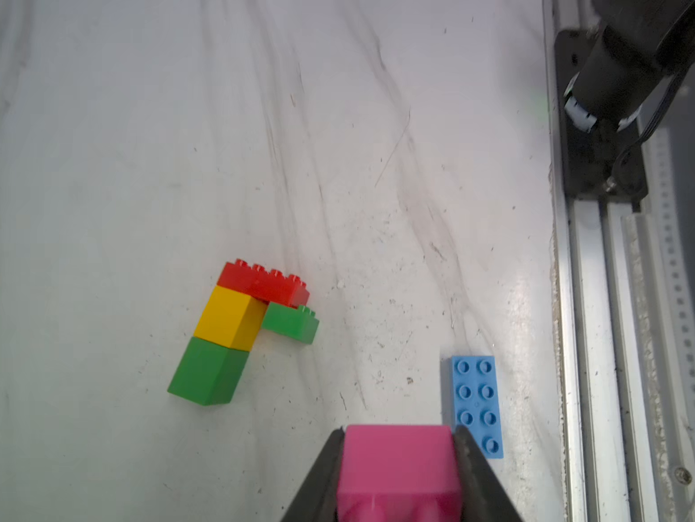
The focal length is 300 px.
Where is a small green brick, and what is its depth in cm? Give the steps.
Position in the image: (290, 323)
Endpoints: (266, 311), (317, 329)
Size in the image = √((317 - 266)² + (329 - 311)²) = 54 px
True size ≈ 4.1 cm
Distance = focal length · true size / size in the image = 300 · 4.1 / 54 = 22.8 cm
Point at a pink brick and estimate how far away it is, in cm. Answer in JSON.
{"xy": [400, 464], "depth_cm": 7.4}
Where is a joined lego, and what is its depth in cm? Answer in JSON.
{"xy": [241, 320], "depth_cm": 22.4}
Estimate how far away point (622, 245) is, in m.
0.26
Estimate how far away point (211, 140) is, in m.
0.31
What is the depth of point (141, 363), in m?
0.25
